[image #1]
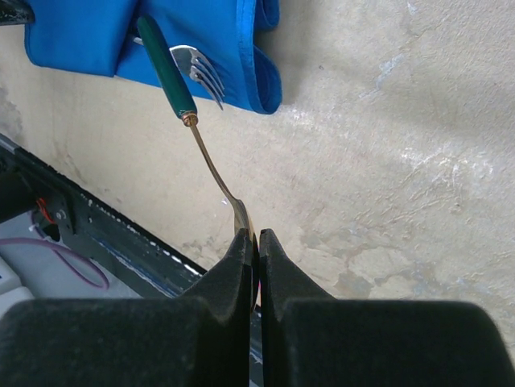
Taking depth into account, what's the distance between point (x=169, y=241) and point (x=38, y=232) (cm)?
Approx. 33.1 cm.
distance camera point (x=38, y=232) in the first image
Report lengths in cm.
Approx. 57.0 cm.
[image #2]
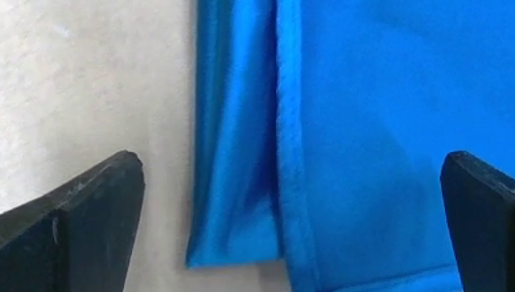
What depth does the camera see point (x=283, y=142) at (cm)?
Approx. 15.5 cm.
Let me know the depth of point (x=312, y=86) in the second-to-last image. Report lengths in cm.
Approx. 20.5 cm.
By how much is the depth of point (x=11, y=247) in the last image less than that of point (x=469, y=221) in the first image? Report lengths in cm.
9.9 cm.
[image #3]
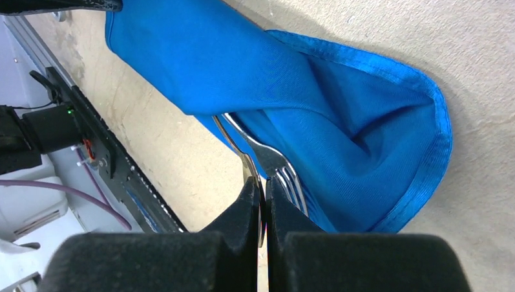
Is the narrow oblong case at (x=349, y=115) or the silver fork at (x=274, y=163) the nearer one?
The narrow oblong case.
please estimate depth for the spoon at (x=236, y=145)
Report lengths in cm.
Approx. 19.8 cm.
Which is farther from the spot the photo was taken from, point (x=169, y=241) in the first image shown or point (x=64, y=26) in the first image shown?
Point (x=169, y=241) in the first image shown.
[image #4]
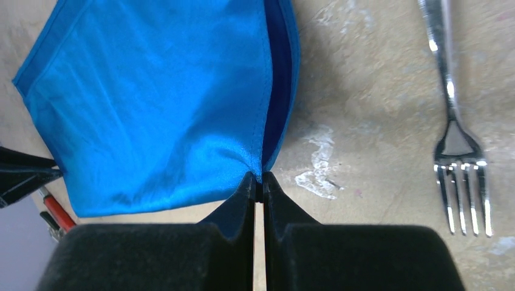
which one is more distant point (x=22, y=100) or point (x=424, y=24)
Point (x=22, y=100).
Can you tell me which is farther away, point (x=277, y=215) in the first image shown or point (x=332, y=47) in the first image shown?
Point (x=277, y=215) in the first image shown.
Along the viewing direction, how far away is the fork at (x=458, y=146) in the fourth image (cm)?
Approx. 14.2 cm.
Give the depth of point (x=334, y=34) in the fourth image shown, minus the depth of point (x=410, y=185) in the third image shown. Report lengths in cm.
4.8 cm.
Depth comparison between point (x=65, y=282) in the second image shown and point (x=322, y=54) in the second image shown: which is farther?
Point (x=322, y=54) in the second image shown.
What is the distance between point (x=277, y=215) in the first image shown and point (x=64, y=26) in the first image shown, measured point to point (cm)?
Approx. 22.3 cm.
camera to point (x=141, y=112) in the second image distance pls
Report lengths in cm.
Approx. 15.6 cm.
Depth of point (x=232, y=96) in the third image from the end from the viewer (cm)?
Approx. 14.8 cm.
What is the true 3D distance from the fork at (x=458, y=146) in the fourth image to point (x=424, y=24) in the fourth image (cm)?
Approx. 6.8 cm.
